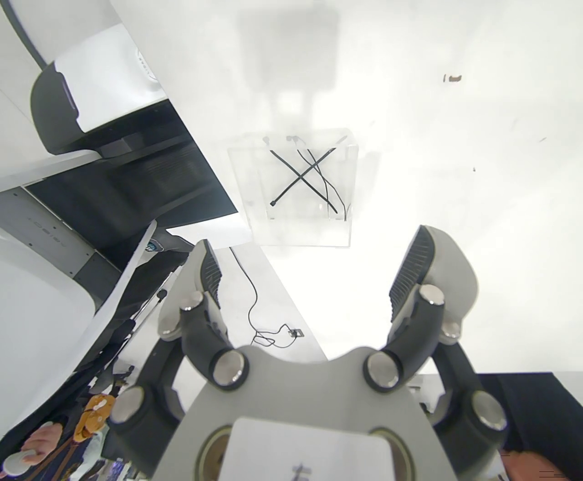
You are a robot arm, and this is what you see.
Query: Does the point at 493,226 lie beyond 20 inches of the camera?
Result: no
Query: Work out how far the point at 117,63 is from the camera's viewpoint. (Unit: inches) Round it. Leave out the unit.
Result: 16
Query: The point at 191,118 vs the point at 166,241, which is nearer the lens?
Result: point at 191,118
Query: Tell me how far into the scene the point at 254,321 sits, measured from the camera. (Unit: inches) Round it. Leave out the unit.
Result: 64
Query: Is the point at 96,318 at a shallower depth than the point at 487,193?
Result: no
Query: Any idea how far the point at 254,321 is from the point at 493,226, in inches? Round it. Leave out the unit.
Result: 68
